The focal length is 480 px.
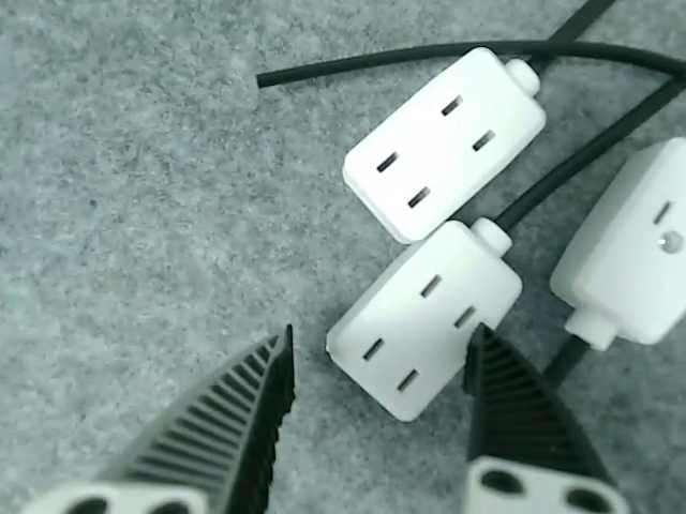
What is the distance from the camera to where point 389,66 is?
129mm

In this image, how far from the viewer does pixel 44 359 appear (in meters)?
0.138

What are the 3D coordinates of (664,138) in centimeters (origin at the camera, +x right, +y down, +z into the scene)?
(8.7, -3.2, 13.0)

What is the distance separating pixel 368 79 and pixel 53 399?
12.6 centimetres

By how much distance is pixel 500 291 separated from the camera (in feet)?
0.407

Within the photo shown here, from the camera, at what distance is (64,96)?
0.429 feet

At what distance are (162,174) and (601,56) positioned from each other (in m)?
0.122

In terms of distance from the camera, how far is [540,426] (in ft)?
0.285

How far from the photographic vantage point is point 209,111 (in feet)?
0.430

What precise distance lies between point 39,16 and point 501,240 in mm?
137

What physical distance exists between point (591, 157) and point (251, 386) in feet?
0.343

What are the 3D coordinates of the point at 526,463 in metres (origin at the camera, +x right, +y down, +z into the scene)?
(0.030, 0.033, 0.079)

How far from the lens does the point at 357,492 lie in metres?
0.141

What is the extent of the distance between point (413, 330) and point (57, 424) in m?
0.106

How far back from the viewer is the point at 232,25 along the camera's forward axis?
0.426 ft

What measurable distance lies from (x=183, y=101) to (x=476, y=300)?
0.094 metres

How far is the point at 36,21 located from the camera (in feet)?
0.426

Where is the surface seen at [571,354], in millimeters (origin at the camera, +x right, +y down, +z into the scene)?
(62, 26, 130)
